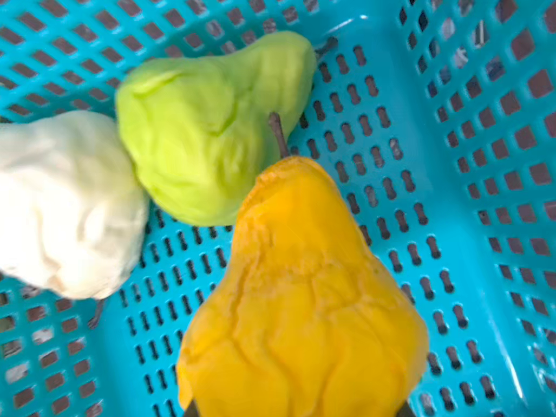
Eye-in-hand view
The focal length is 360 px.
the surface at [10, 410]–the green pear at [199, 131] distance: 14.2 cm
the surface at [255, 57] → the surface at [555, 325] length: 14.1 cm
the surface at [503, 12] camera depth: 10.2 cm
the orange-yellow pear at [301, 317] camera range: 8.2 cm
